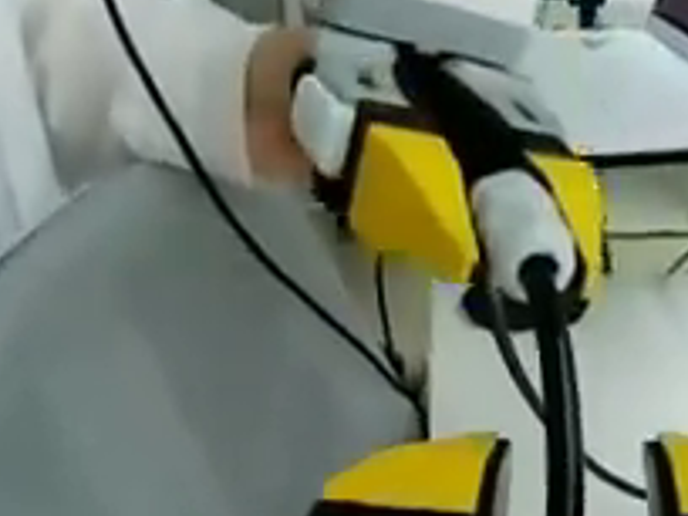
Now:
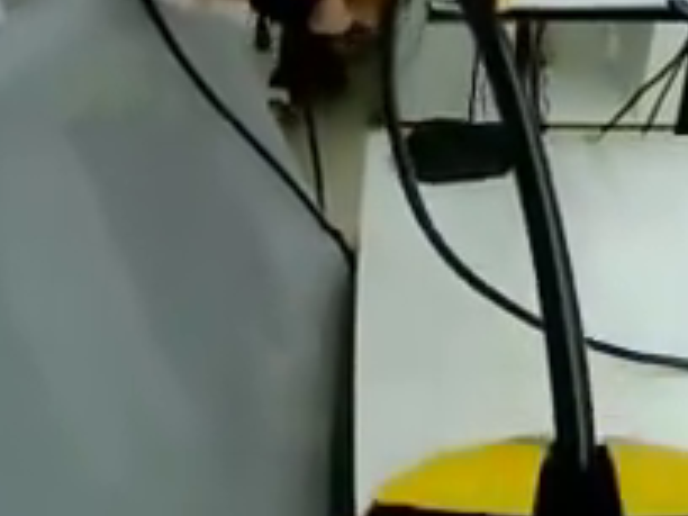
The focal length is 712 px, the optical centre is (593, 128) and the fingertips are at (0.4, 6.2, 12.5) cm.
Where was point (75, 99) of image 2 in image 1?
[139, 281]
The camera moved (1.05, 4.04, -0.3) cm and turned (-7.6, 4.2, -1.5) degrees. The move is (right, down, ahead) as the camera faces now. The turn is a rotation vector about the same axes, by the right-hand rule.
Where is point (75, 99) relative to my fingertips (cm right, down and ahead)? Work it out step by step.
In image 1: (139, 281)
Lens distortion: too large to triangulate
Estimated depth ≈ 24.3 cm
Right of the camera ≈ -21.8 cm
Down from the camera ≈ -1.2 cm
Offset = (right, down, depth) - fingertips = (-21.8, -1.2, 24.3) - (0.4, 6.2, 12.5) = (-22.2, -7.4, 11.8) cm
Between the fingers? no
